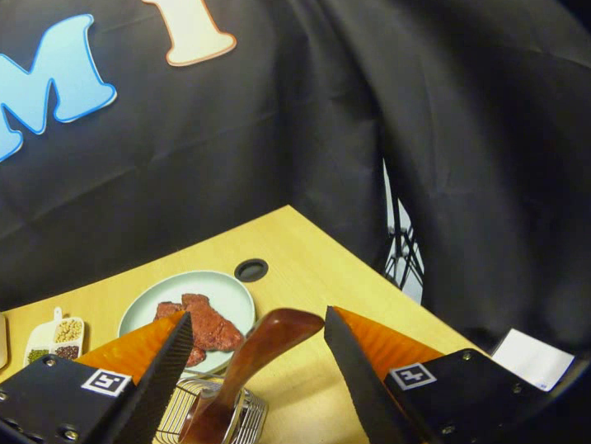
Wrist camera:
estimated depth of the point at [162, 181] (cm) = 52
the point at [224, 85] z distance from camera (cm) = 51
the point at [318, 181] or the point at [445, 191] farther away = point at [318, 181]
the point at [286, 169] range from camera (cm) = 66
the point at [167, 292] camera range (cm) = 38
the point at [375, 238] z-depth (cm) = 81
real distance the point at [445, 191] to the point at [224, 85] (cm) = 56
